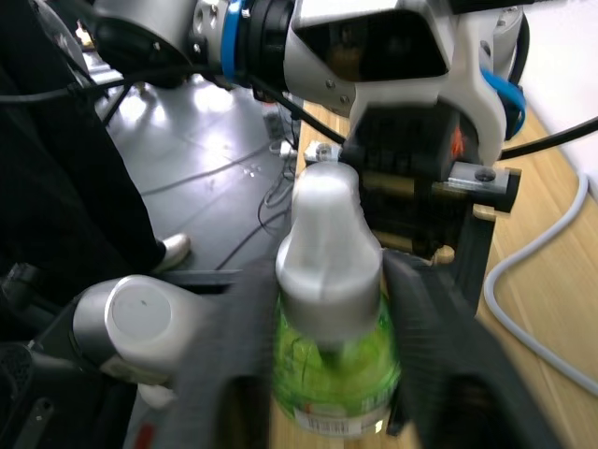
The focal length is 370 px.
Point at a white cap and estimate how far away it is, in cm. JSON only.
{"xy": [329, 261], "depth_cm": 8.0}
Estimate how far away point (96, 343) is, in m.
0.310
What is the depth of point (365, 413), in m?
0.098
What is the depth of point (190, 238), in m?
1.220
